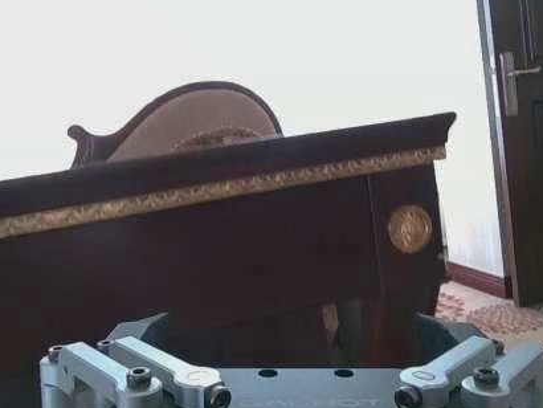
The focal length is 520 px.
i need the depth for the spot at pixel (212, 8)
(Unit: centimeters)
It's 232.6 centimeters away.
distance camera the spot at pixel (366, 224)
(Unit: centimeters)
Close to 45.9 centimeters.
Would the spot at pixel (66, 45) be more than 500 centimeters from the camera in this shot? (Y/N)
N
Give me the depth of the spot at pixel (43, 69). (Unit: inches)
The spot at pixel (43, 69) sits about 81.3 inches away.
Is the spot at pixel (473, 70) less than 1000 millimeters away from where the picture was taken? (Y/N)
N
